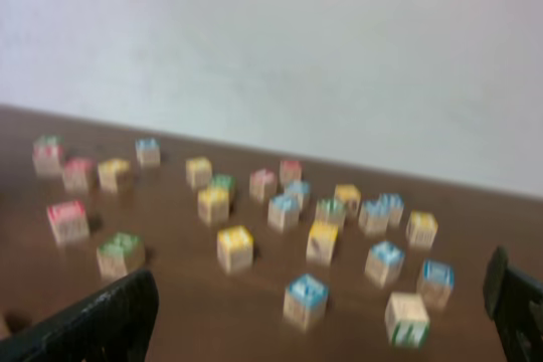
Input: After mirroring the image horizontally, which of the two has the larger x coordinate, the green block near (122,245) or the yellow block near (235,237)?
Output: the green block
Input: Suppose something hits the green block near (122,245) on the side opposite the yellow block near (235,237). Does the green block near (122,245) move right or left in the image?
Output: right
